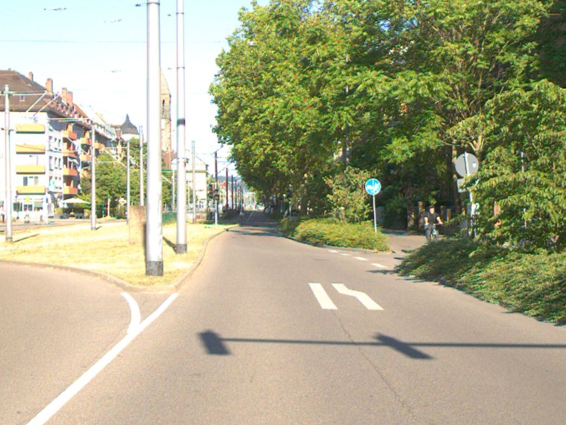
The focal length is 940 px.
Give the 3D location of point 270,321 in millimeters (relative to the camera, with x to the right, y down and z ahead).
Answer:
(-175, 1468, 13320)

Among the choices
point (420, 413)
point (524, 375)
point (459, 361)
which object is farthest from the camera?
point (459, 361)

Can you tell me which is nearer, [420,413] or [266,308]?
[420,413]

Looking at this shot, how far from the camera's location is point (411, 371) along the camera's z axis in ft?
31.3

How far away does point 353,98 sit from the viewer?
138 feet

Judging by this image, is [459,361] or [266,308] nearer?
[459,361]

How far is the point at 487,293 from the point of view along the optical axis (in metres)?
16.9

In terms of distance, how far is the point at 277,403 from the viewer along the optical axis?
7.73 metres

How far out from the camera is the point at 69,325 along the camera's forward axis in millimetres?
12815

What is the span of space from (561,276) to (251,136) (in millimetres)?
57943

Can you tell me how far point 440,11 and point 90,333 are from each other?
28361 mm

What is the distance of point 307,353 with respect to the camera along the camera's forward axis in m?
10.6

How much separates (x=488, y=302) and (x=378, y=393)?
831cm

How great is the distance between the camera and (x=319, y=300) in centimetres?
1638

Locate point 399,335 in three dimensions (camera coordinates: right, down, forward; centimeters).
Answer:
(151, 152, 1217)

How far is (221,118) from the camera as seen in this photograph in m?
75.7

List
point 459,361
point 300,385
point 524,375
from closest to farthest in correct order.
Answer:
1. point 300,385
2. point 524,375
3. point 459,361

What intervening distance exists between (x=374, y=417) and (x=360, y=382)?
1.47 m

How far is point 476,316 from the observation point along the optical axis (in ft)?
46.7

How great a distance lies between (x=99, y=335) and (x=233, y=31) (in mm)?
66573

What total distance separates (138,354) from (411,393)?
10.5ft

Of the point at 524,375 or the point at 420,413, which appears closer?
the point at 420,413

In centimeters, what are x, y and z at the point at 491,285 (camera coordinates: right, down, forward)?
(383, 129, 1722)
